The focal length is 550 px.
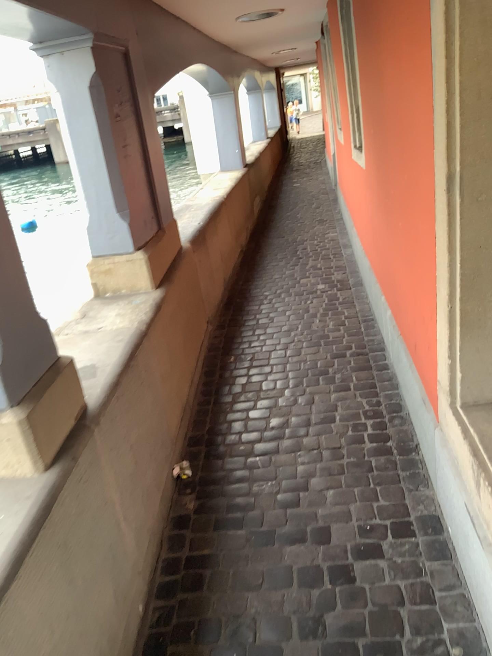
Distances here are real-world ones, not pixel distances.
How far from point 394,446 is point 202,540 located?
0.91 meters

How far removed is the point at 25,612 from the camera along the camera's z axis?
112 centimetres

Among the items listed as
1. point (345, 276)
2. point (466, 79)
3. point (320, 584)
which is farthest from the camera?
point (345, 276)

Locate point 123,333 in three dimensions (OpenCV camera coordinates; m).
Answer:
(-0.48, 0.05, 2.16)

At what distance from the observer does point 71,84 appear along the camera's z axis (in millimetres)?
2314

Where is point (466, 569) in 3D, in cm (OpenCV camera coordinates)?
(67, 75, 166)

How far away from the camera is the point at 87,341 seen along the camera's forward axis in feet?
7.03

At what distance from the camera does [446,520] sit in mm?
1758

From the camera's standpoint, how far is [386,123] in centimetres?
225

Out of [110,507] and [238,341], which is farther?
[238,341]

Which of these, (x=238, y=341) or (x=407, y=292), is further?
(x=238, y=341)

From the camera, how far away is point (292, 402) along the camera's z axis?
2.80m

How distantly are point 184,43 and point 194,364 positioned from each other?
8.11 ft

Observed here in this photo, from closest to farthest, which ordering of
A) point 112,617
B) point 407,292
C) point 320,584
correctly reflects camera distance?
point 112,617, point 320,584, point 407,292

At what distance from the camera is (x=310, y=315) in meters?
3.81

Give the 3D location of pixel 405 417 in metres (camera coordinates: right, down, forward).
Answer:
(0.73, 0.44, 2.51)

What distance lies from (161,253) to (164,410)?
3.28 feet

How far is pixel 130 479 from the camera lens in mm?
1851

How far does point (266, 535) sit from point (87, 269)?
151 cm

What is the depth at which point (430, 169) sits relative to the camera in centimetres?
165

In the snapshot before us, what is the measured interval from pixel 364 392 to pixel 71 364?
159 centimetres

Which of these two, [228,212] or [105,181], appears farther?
[228,212]

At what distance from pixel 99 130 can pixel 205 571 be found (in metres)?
1.86
